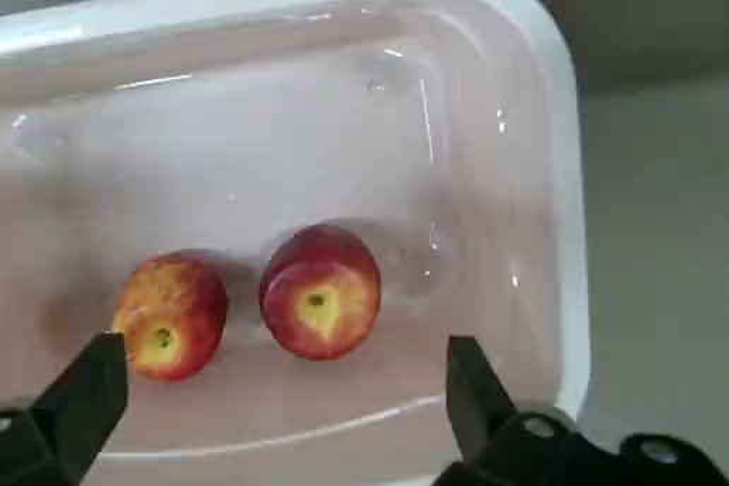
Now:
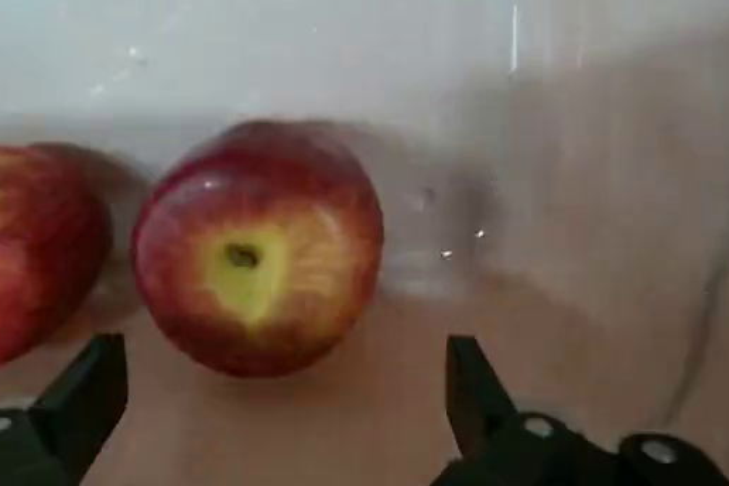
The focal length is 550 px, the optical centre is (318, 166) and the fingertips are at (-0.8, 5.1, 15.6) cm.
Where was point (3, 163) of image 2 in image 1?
[181, 268]
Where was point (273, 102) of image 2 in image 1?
[309, 213]
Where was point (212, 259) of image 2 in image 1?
[302, 304]
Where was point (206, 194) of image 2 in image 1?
[296, 273]
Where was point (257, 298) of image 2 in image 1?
[326, 320]
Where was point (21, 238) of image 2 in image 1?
[202, 306]
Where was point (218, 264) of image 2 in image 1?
[305, 306]
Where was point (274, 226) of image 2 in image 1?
[330, 284]
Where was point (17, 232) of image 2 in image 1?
[200, 303]
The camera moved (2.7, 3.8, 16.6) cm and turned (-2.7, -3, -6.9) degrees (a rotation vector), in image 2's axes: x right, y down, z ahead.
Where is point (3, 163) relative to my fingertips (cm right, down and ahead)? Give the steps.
Match in image 1: (181, 268)
Lens distortion: small
Without the rotation = (181, 268) rotated by (2.7, 3, 6.9) degrees = (203, 225)
Disparity in x = 203 - 3 = 200 px
Pixels from centre = 203 - 318 = -115 px
Depth = (focal length * move right - pixels from centre * move ahead) / disparity = (550 * 2.7 - (-115) * 16.6) / 200 = (1485 - (-1909)) / 200 = 3394 / 200 = 17.0 cm
Right of the camera = (x - centre x) * depth / focal length = (3 - 318) * 17.0 / 550 = -9.7 cm
Down from the camera = (y - centre y) * depth / focal length = (163 - 166) * 17.0 / 550 = -0.1 cm
Offset = (right, down, depth) - fingertips = (-9.7, -0.1, 17.0) - (-0.8, 5.1, 15.6) = (-8.9, -5.2, 1.4) cm
Would closing now pinch that exact spot? no
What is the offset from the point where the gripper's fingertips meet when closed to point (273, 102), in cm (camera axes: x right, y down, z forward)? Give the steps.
Match in image 1: (309, 213)
Lens distortion: small
Without the rotation = (309, 213) rotated by (2.7, 3, 6.9) degrees = (334, 187)
Disparity in y = 187 - 102 = 85 px
Pixels from centre = 187 - 166 = 21 px
Depth = (focal length * move down - pixels from centre * move ahead) / disparity = (550 * 3.8 - 21 * 16.6) / 85 = (2090 - 348.6) / 85 = 1741.4 / 85 = 20.5 cm
Right of the camera = (x - centre x) * depth / focal length = (273 - 318) * 20.5 / 550 = -1.7 cm
Down from the camera = (y - centre y) * depth / focal length = (102 - 166) * 20.5 / 550 = -2.4 cm
Offset = (right, down, depth) - fingertips = (-1.7, -2.4, 20.5) - (-0.8, 5.1, 15.6) = (-0.9, -7.5, 4.9) cm
Would closing now pinch that exact spot? no
